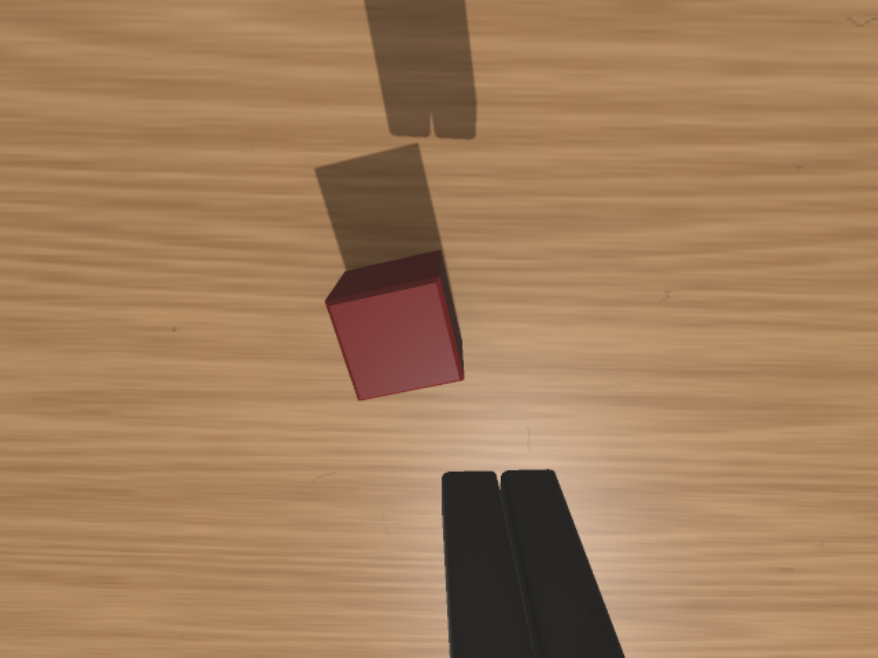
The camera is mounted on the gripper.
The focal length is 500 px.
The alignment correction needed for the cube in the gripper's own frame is 20 mm left and 19 mm up.
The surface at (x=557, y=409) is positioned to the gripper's right.
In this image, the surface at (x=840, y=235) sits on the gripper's right.
